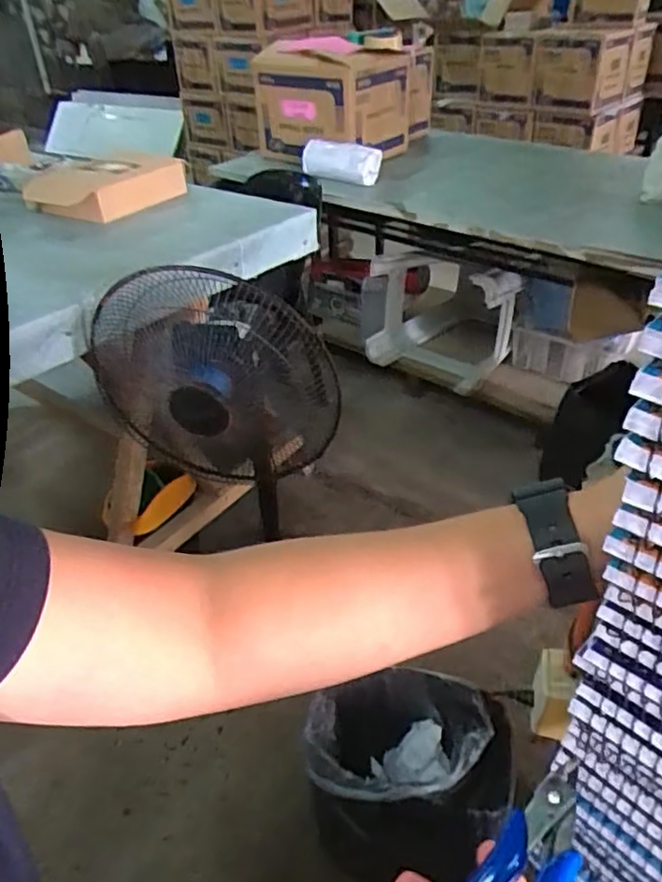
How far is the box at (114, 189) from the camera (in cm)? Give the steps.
Opposite edges: (23, 200), (187, 183)
Physical size ~ 37.5 cm
Apparent size = sqrt((187 - 23)**2 + (200 - 183)**2) = 165 px
Focal length ~ 620 px
Depth = focal length * physical size / apparent size = 620 * 37.5 / 165 = 140.9 cm
